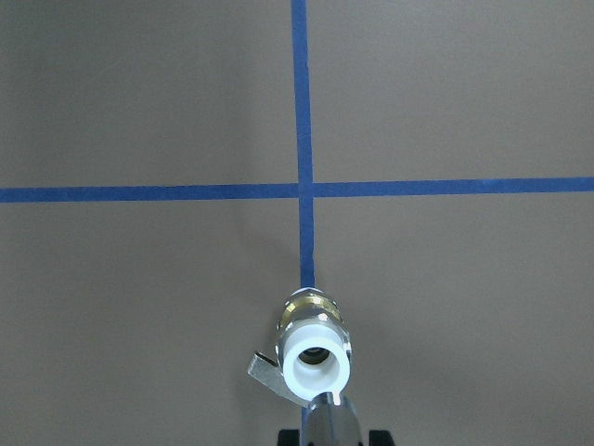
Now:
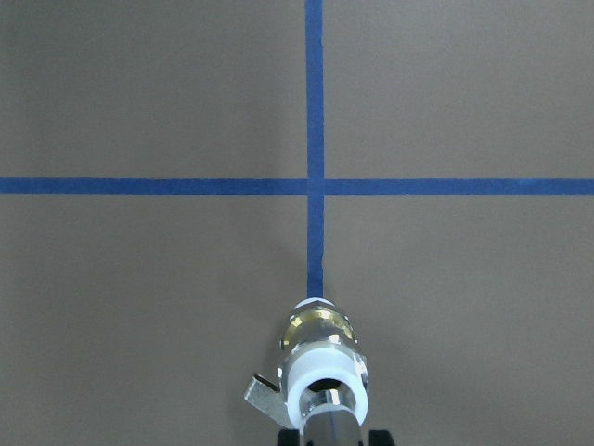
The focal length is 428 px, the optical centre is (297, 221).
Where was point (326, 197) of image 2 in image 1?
[315, 199]
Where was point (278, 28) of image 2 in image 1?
[270, 53]
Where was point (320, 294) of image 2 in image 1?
[312, 284]
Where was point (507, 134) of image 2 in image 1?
[471, 140]
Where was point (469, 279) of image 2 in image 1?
[442, 268]
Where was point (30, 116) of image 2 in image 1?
[55, 135]
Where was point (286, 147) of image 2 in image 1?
[279, 156]
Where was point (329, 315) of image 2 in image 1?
[320, 301]
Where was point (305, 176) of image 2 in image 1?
[296, 180]
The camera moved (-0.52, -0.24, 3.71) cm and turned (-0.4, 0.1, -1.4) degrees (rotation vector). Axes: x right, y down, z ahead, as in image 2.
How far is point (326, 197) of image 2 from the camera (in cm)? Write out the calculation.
In image 1: (315, 199)
Lens distortion: small
Without the rotation = (315, 199) rotated by (0.4, -0.1, 1.4) degrees = (315, 196)
Shift in x = 315 - 326 = -11 px
Pixels from centre = 315 - 297 = 18 px
Depth = (focal length * move right - pixels from centre * move ahead) / shift = (428 * (-0.52) - 18 * 3.71) / (-11) = (-222.56 - 66.78) / (-11) = -289.34 / (-11) = 26.3 cm
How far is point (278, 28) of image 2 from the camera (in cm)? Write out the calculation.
In image 1: (270, 53)
Lens distortion: small
Without the rotation = (270, 53) rotated by (0.4, -0.1, 1.4) degrees = (273, 49)
Shift in y = 49 - 28 = 21 px
Pixels from centre = 49 - 221 = -172 px
Depth = (focal length * move down - pixels from centre * move ahead) / shift = (428 * (-0.24) - (-172) * 3.71) / 21 = (-102.72 - (-638.12)) / 21 = 535.4 / 21 = 25.5 cm
